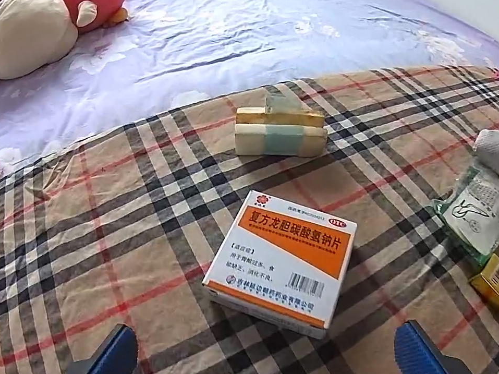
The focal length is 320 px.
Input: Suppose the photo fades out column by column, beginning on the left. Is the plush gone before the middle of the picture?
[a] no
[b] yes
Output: [b]
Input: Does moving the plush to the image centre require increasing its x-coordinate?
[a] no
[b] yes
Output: [b]
